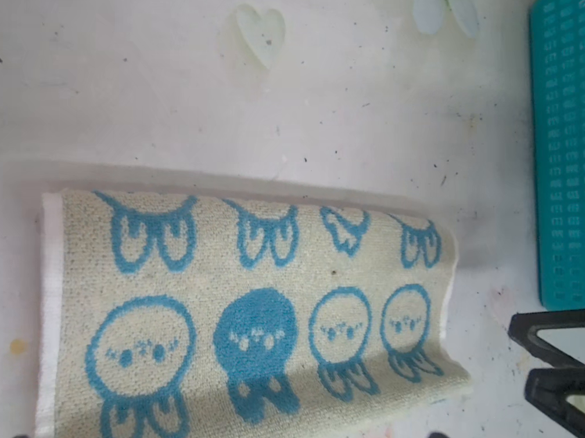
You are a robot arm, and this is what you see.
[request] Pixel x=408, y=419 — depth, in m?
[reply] Roughly 0.294 metres.
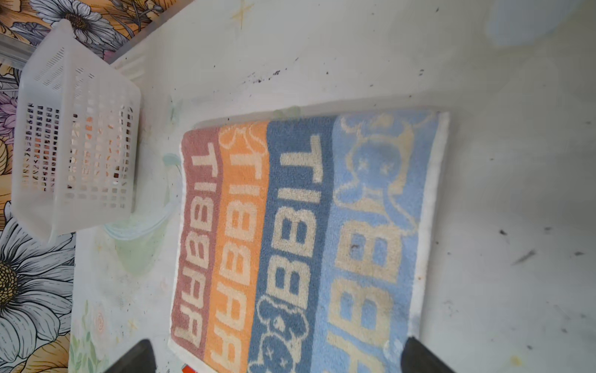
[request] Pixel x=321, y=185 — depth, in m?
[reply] Roughly 0.199 metres.
